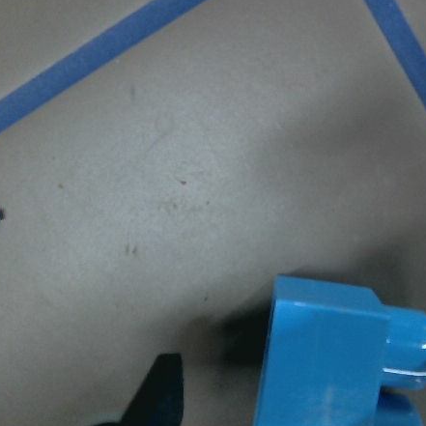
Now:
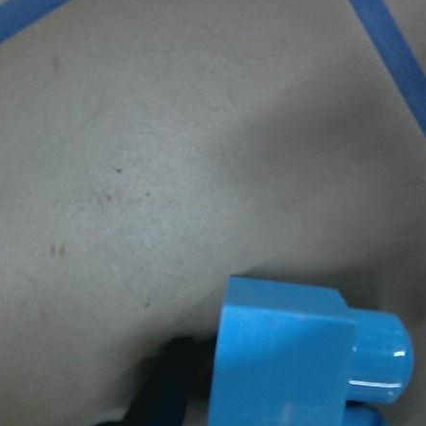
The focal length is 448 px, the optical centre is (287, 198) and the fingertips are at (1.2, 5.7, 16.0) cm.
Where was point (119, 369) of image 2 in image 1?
[179, 354]
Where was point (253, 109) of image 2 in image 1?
[298, 129]
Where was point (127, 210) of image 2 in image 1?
[190, 216]
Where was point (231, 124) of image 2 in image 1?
[280, 143]
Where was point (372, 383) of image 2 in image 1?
[403, 371]
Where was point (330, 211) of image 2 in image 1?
[365, 217]
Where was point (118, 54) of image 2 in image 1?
[184, 84]
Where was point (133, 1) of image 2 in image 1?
[197, 39]
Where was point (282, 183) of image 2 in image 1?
[323, 193]
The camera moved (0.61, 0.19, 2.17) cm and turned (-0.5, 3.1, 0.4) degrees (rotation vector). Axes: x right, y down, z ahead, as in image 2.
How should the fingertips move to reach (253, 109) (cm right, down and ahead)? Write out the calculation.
In image 1: (298, 129)
Lens distortion: small
Corrected for the turn = (298, 129) rotated by (0.5, -3.1, -0.4) degrees = (273, 125)
Shift in x = 273 − 253 = 20 px
Pixels from centre = 273 − 287 = -14 px
Depth = (focal length × move right − pixels from centre × move ahead) ÷ shift = (448 × 0.61 − (-14) × 2.17) ÷ 20 = (273.28 − (-30.38)) ÷ 20 = 303.66 ÷ 20 = 15.2 cm
Right of the camera = (x − centre x) × depth ÷ focal length = (253 − 287) × 15.2 ÷ 448 = -1.2 cm
Down from the camera = (y − centre y) × depth ÷ focal length = (109 − 198) × 15.2 ÷ 448 = -3.0 cm
Offset = (right, down, depth) − fingertips = (-1.2, -3.0, 15.2) − (1.2, 5.7, 16.0) = (-2.4, -8.7, -0.8) cm
Between the fingers? no
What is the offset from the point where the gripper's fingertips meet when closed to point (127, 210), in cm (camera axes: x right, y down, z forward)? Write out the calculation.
In image 1: (190, 216)
Lens distortion: small
Corrected for the turn = (190, 216) rotated by (0.5, -3.1, -0.4) degrees = (164, 213)
Shift in x = 164 − 127 = 37 px
Pixels from centre = 164 − 287 = -123 px
Depth = (focal length × move right − pixels from centre × move ahead) ÷ shift = (448 × 0.61 − (-123) × 2.17) ÷ 37 = (273.28 − (-266.91)) ÷ 37 = 540.19 ÷ 37 = 14.6 cm
Right of the camera = (x − centre x) × depth ÷ focal length = (127 − 287) × 14.6 ÷ 448 = -5.2 cm
Down from the camera = (y − centre y) × depth ÷ focal length = (210 − 198) × 14.6 ÷ 448 = 0.4 cm
Offset = (right, down, depth) − fingertips = (-5.2, 0.4, 14.6) − (1.2, 5.7, 16.0) = (-6.4, -5.3, -1.4) cm
Between the fingers? no
